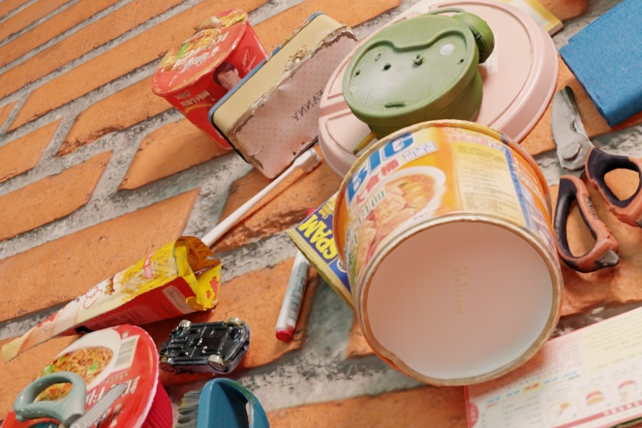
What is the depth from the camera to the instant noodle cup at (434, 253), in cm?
56.5
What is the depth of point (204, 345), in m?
0.77
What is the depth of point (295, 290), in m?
0.78
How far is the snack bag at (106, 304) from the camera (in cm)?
87.2
